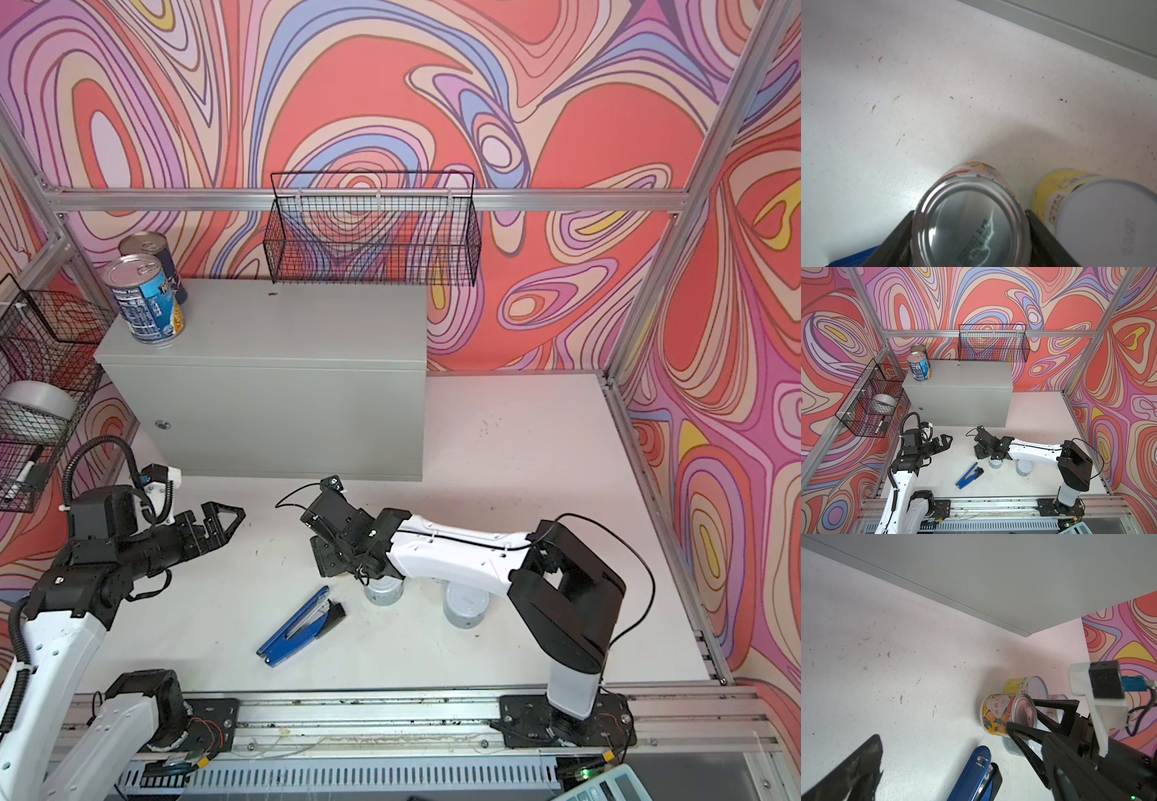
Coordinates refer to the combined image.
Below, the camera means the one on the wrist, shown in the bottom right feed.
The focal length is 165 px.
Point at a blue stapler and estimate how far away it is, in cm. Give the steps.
Pixel: (973, 774)
Edge pixels: (962, 771), (998, 790)
Span in the image = sqrt((998 - 962)^2 + (790 - 771)^2) = 41 px
Real span: about 6.6 cm
Distance from the camera = focal length * real span / span in the image = 165 * 6.6 / 41 = 26.6 cm
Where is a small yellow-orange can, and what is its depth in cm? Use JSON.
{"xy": [996, 714], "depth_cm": 27.1}
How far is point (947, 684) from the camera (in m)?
0.29
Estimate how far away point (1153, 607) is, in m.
0.62
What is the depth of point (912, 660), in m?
0.26
